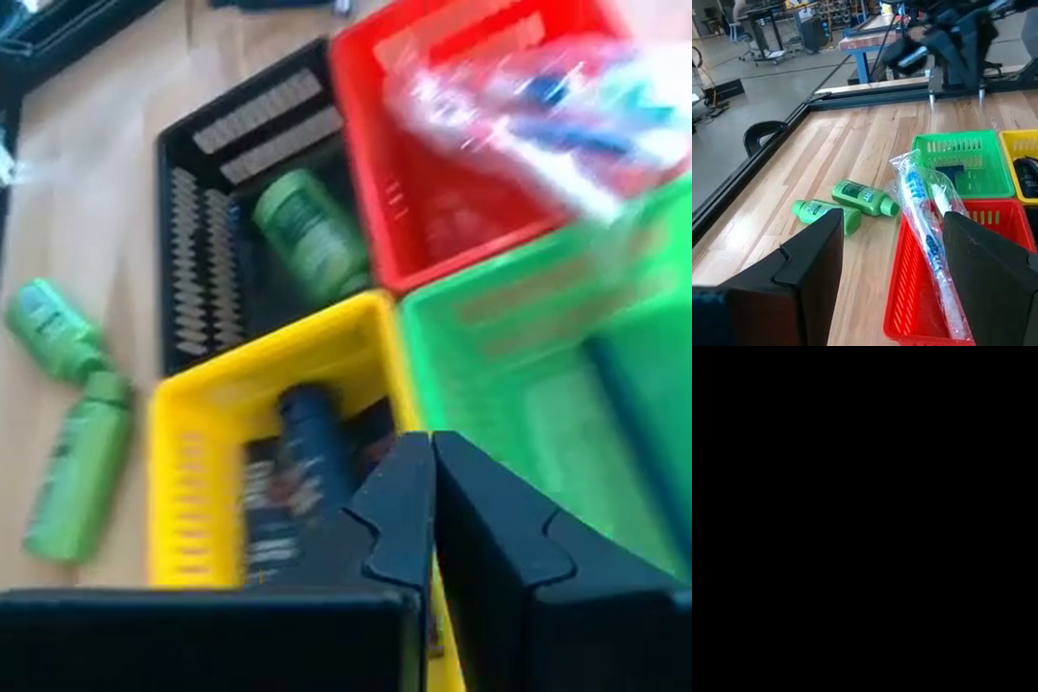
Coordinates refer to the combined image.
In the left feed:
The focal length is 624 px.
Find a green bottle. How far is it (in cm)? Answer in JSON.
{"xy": [312, 231], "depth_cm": 30.2}
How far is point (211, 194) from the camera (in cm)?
35.7
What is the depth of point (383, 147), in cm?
28.6
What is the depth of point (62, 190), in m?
0.47
